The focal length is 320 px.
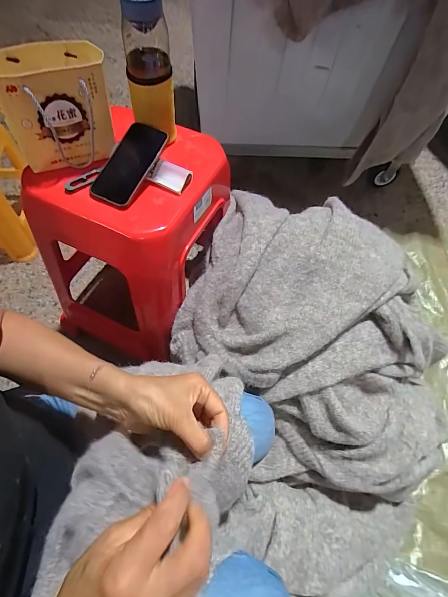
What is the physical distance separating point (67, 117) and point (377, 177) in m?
1.131

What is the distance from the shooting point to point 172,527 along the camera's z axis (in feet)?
0.710

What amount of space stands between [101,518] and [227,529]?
0.294 metres

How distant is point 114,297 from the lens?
39.21 inches

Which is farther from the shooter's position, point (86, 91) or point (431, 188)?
point (431, 188)

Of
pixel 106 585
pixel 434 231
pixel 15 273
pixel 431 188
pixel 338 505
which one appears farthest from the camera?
pixel 431 188

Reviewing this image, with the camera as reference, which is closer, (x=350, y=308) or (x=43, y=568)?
(x=43, y=568)

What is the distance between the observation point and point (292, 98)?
39.67 inches

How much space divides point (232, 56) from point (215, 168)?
49.9 centimetres

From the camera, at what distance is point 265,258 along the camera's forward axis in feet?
2.048

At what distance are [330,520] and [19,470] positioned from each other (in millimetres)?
579

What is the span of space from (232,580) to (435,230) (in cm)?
125.2

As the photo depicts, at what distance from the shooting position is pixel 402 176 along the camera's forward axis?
4.320ft

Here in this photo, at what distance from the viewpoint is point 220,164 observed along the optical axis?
2.063ft

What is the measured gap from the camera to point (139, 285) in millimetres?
659

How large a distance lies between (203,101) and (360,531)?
1.292 metres

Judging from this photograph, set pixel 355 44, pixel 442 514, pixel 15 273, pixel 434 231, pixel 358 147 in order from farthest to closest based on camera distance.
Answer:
pixel 434 231 → pixel 358 147 → pixel 15 273 → pixel 355 44 → pixel 442 514

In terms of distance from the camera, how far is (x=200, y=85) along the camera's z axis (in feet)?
3.554

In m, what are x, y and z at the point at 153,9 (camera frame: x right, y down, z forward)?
(-0.098, -0.392, 0.459)

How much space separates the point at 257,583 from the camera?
0.377 metres

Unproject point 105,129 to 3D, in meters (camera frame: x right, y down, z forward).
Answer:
(-0.200, -0.281, 0.544)

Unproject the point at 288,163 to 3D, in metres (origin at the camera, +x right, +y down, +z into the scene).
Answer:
(0.227, -0.478, 1.204)

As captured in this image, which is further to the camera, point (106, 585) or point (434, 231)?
point (434, 231)
